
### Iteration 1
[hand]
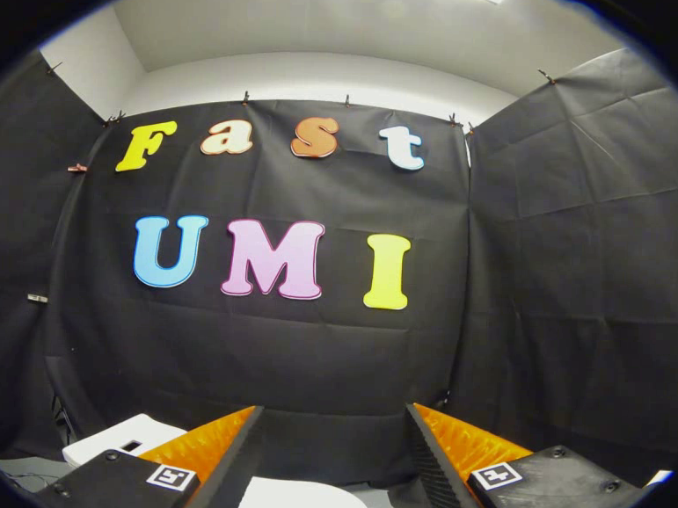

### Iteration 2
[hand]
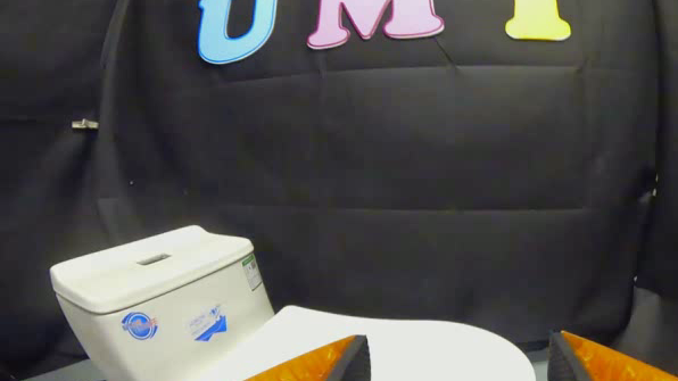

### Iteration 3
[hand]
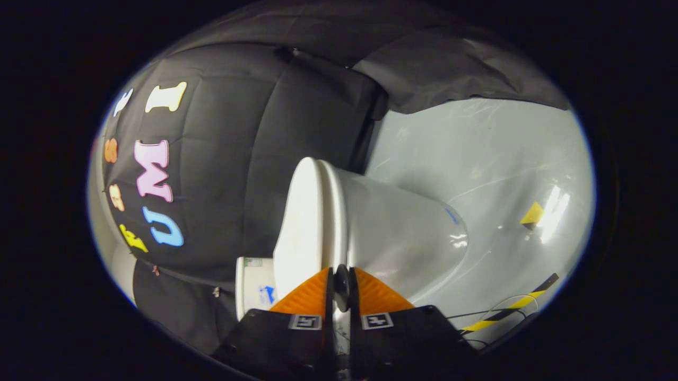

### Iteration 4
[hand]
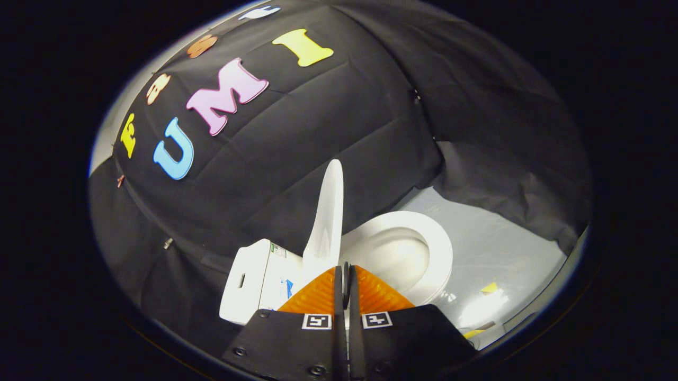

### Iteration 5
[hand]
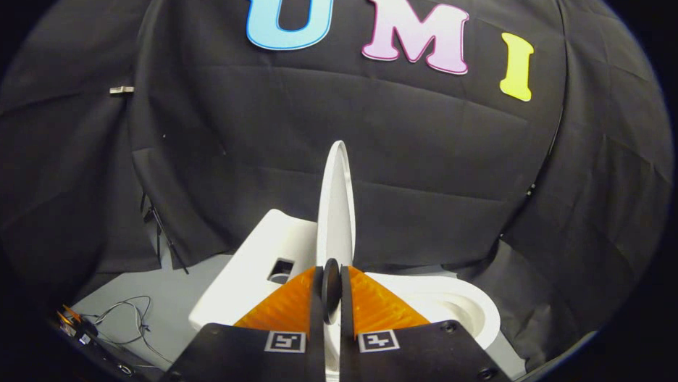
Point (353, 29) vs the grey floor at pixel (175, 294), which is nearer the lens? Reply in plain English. Measured from the camera, the closer of point (353, 29) and the grey floor at pixel (175, 294) is point (353, 29).
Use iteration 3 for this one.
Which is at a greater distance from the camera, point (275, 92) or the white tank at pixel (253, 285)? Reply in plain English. Of point (275, 92) and the white tank at pixel (253, 285), the camera is farther from point (275, 92).
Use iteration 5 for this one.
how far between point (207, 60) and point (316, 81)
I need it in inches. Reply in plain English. The distance from point (207, 60) to point (316, 81) is 17.8 in.
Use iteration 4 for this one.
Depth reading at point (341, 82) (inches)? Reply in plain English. The camera sees point (341, 82) at a depth of 24.7 in.
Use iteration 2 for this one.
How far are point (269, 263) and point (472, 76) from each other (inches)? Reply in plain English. In the real scene, point (269, 263) and point (472, 76) are separated by 34.3 in, point to point.
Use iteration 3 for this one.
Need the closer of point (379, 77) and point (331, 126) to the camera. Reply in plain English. Comparing point (379, 77) with point (331, 126), the nearer to the camera is point (379, 77).
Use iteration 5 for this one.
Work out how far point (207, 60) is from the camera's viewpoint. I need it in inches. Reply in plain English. Looking through the camera, point (207, 60) is about 25.3 in away.
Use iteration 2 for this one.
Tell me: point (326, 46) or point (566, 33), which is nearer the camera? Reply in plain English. Of point (326, 46) and point (566, 33), the shallower in depth is point (566, 33).
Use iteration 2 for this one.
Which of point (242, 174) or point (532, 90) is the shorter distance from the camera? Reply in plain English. Of point (242, 174) and point (532, 90), the camera is closer to point (532, 90).
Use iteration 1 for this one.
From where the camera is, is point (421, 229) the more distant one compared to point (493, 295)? Yes.
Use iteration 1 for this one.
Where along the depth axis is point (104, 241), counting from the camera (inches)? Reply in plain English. The z-distance from the camera to point (104, 241) is 37.1 in.
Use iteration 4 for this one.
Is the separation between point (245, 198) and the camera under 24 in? No.
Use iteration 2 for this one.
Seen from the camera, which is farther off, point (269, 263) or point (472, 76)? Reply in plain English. Of point (269, 263) and point (472, 76), the more remote from the camera is point (269, 263).
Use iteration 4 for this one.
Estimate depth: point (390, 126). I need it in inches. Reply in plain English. The distance from the camera to point (390, 126) is 31.3 in.
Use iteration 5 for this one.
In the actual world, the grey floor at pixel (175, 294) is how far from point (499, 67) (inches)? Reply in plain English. Straight-line distance, the grey floor at pixel (175, 294) to point (499, 67): 71.9 in.
